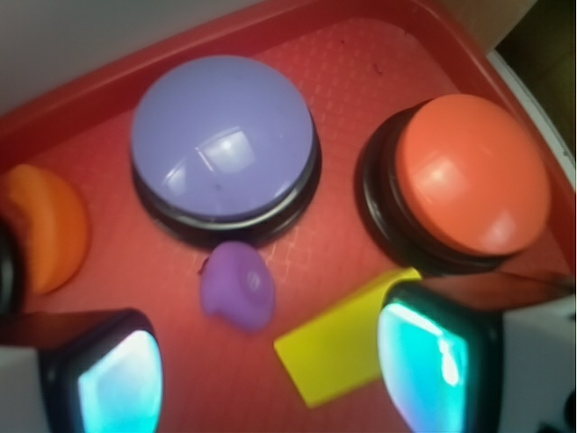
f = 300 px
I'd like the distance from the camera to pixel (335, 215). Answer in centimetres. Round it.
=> 14 cm
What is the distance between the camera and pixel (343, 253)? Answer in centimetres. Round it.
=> 14 cm
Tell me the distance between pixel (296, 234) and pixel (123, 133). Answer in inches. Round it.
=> 4 in
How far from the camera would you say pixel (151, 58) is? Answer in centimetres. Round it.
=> 14 cm
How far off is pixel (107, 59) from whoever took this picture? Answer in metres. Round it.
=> 0.14 m
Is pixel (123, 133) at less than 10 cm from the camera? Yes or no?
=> no
